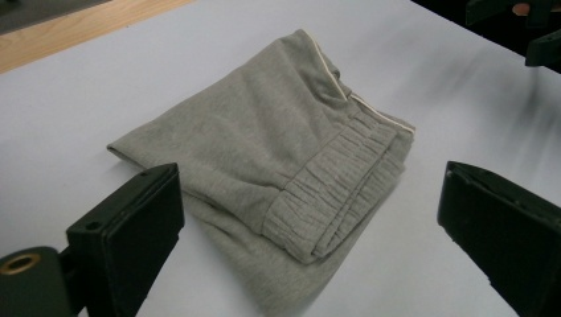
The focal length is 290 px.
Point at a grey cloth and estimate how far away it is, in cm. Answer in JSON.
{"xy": [289, 153], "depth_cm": 23.6}
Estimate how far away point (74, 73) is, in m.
0.299
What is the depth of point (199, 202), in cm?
21.9
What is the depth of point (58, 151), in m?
0.248
